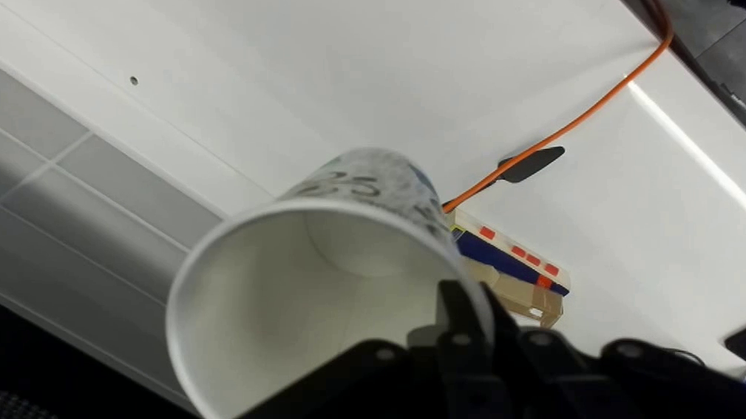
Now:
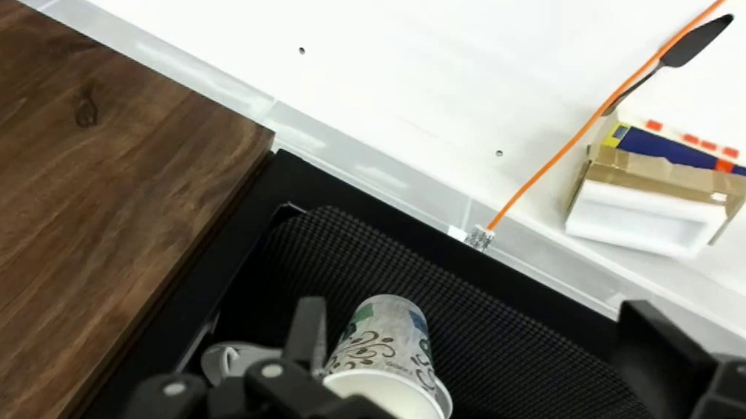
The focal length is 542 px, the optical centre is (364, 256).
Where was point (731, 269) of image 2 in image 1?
hidden
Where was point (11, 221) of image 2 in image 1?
out of view
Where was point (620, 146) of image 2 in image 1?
[455, 248]
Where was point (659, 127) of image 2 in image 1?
[491, 235]
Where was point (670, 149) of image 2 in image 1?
[499, 259]
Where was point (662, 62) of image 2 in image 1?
[501, 177]
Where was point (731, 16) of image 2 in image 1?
[563, 149]
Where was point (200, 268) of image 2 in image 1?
out of view
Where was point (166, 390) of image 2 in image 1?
on the gripper
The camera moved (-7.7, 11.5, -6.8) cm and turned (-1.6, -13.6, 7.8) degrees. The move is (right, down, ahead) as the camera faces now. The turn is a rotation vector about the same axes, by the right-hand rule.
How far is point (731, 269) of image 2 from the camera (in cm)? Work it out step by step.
Same point in image 1: hidden, so can't triangulate
Depth by eye ≈ 109.6 cm
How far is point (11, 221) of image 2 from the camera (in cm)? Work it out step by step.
Same point in image 1: out of view, so can't triangulate
Depth by eye ≈ 29.3 cm
